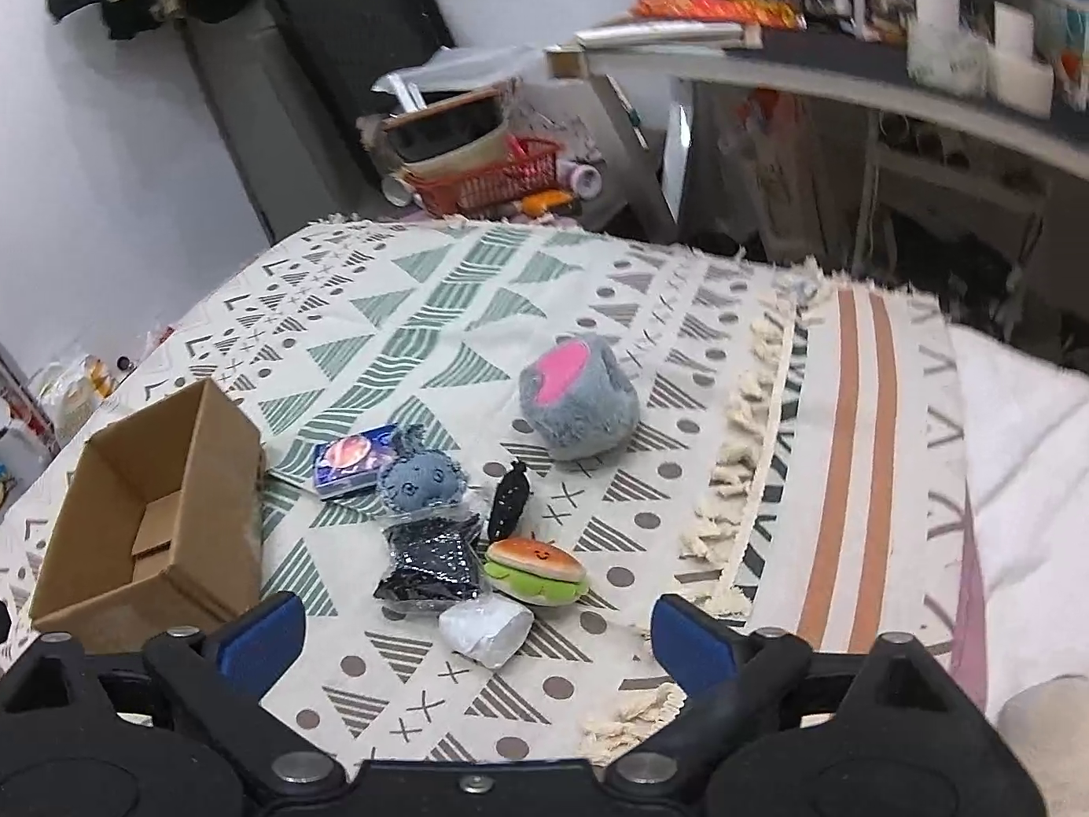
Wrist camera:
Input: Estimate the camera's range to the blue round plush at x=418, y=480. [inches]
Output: Maybe 15.9in.
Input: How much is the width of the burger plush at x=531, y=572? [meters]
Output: Something like 0.035m.
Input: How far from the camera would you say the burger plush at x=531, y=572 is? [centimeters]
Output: Its depth is about 31.8cm.
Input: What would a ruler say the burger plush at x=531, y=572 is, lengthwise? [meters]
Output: I'd say 0.061m.
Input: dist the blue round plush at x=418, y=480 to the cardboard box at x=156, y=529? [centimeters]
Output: ~26.2cm
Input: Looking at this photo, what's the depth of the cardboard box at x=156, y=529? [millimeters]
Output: 471mm.
